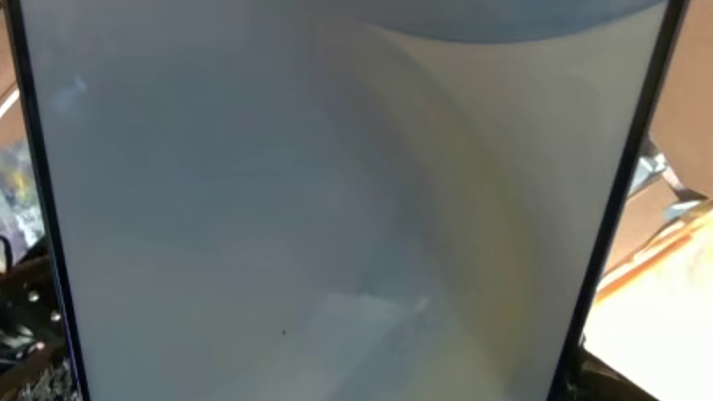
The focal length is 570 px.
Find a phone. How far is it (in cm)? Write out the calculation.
Pixel: (343, 34)
Endpoints: (36, 165), (633, 165)
Size in pixels = 633 - 36 = 597 px
True size ≈ 7.6 cm
Depth = focal length * true size / size in pixels = 570 * 7.6 / 597 = 7.3 cm
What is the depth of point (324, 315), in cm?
8.3
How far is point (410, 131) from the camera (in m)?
0.071
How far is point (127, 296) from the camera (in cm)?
8.3
